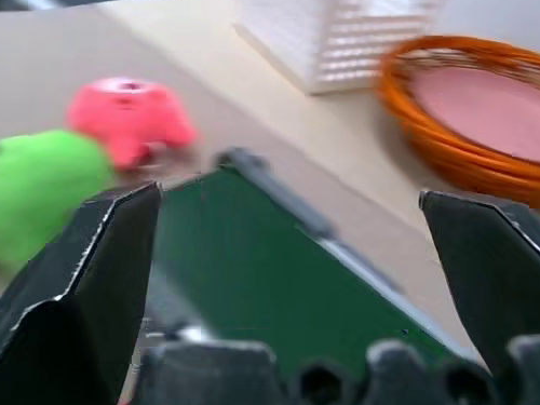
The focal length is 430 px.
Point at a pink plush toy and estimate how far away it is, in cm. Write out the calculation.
Position in the image: (132, 115)
Edge pixels: (112, 79), (146, 162)
Apparent span = √((146 - 112)² + (162 - 79)²) = 90 px
True span ≈ 7.3 cm
Depth = focal length · true span / apparent span = 430 · 7.3 / 90 = 34.9 cm
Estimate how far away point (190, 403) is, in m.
0.05
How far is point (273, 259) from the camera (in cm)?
23.3
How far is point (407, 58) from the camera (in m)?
0.49
